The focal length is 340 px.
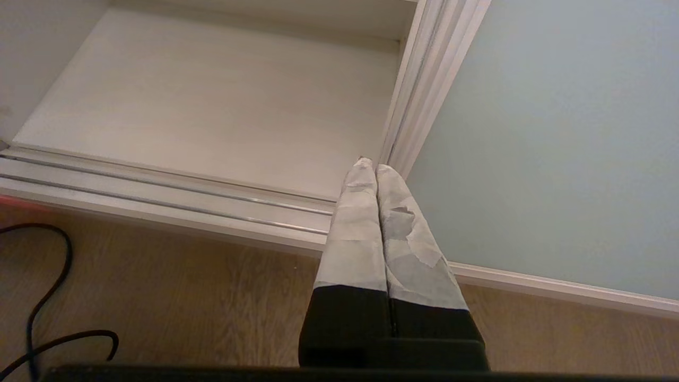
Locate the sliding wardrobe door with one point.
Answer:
(551, 143)

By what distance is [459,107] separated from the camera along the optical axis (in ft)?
0.942

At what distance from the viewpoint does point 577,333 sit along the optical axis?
2.293 ft

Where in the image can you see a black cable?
(31, 328)

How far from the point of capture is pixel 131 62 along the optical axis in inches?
31.77

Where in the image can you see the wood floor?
(212,307)

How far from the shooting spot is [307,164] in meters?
0.732

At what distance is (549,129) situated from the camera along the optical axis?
0.299m

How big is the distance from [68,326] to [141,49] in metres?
0.633

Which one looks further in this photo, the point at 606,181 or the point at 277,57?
the point at 277,57

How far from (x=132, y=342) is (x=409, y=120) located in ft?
2.141

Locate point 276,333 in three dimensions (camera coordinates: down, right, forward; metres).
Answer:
(0.274, -0.124, 0.654)

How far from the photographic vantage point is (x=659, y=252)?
50.7cm

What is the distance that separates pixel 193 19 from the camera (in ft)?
2.877

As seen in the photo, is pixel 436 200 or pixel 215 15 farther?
pixel 215 15

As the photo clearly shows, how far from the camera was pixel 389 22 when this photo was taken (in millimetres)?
871

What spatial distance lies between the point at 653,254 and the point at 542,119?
40.9cm

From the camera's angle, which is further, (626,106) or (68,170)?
(68,170)

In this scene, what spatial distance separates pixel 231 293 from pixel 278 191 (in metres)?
0.226

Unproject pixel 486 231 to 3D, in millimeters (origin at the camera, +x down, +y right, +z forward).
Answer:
(59, 220, 509)
